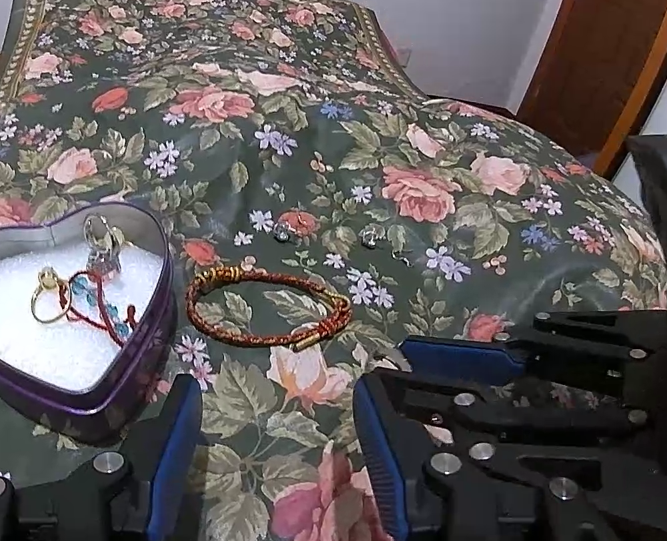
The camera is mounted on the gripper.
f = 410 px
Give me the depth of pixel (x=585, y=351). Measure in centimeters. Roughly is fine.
About 14 cm
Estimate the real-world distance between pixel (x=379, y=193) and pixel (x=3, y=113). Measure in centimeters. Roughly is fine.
About 30 cm
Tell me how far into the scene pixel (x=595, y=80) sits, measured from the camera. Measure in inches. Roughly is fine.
About 60 in
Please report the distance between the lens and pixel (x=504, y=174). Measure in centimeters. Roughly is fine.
About 28 cm
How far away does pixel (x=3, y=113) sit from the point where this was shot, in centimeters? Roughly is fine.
About 23 cm
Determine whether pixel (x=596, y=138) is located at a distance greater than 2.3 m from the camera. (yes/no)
No
